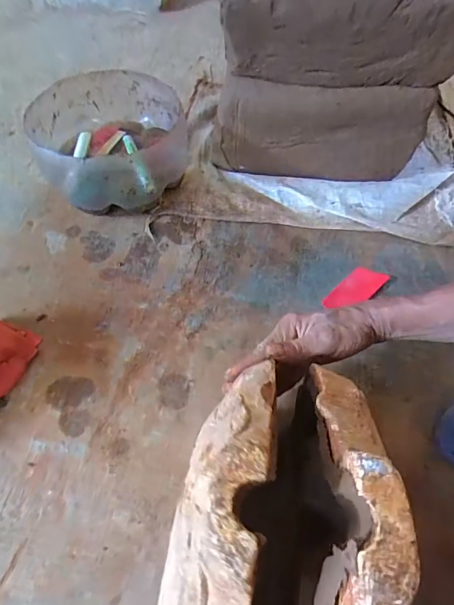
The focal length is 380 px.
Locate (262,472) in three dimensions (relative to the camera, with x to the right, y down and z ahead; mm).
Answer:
(18, 87, 195)

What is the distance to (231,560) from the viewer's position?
0.176 metres

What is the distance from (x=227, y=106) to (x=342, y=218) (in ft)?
0.827

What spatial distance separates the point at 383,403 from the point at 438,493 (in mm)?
111

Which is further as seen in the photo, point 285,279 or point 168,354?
point 285,279

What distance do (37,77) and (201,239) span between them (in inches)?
26.38

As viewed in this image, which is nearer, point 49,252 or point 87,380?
point 87,380

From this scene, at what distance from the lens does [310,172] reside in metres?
0.672

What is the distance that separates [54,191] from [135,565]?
0.581 metres

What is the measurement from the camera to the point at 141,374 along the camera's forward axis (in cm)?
50.5

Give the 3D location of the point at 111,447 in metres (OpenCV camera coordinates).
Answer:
(-0.139, 0.174, 0.459)

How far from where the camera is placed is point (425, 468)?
451 millimetres

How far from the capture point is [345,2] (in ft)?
1.457

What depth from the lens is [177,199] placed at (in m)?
0.648

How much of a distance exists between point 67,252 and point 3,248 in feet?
0.332

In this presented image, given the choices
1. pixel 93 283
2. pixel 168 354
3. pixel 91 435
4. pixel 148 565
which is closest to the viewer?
pixel 148 565

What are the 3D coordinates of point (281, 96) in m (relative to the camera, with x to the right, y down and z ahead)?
(0.080, -0.303, 0.564)

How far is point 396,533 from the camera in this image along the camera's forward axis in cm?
18.5

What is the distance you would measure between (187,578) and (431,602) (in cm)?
31.7

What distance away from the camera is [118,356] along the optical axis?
0.516 metres

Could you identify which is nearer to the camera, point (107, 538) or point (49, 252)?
point (107, 538)

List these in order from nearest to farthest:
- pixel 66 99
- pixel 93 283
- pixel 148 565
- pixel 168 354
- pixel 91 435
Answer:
pixel 148 565 → pixel 91 435 → pixel 168 354 → pixel 93 283 → pixel 66 99

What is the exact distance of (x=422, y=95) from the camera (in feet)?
1.767
